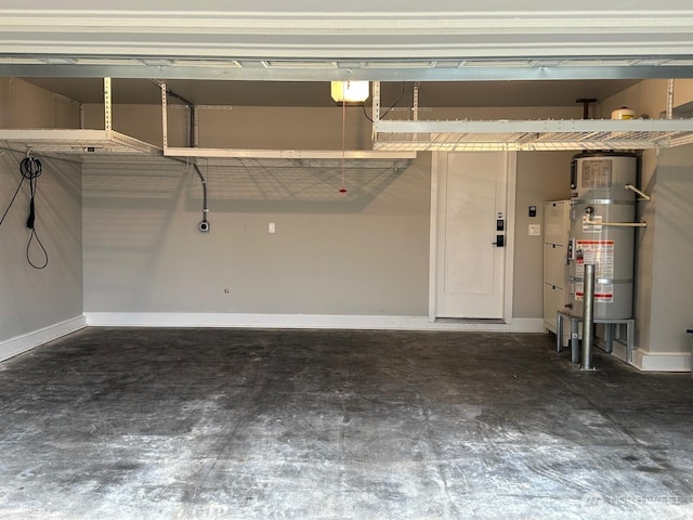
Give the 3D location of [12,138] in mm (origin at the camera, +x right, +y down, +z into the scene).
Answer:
(-2709, -988, 4191)

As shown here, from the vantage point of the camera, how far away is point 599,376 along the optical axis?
438cm

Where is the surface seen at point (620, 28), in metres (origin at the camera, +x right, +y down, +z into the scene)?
(0.99, -0.83, 1.86)

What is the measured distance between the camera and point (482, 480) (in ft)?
8.53

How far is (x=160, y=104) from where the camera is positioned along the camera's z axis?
6.16 meters

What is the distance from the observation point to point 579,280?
489 cm

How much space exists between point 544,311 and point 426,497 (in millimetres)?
4225

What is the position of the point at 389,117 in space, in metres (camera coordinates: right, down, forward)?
(0.50, -1.67, 6.07)

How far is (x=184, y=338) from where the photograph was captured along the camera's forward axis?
5719mm

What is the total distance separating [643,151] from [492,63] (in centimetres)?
322

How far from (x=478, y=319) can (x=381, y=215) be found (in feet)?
5.71

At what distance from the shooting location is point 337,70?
2.30 metres

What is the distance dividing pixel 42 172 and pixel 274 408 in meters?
3.82

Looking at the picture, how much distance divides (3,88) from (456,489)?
5.08 metres

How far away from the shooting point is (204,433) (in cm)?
315

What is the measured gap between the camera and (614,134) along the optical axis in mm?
3662

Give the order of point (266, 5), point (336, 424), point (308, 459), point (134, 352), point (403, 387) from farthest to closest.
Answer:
point (134, 352) → point (403, 387) → point (336, 424) → point (308, 459) → point (266, 5)

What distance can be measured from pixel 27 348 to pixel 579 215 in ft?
18.2

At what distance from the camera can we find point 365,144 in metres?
6.14

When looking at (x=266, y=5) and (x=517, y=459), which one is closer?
(x=266, y=5)

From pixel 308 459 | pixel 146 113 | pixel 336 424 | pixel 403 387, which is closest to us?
pixel 308 459

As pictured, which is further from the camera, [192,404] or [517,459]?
[192,404]

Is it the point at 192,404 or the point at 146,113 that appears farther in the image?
the point at 146,113
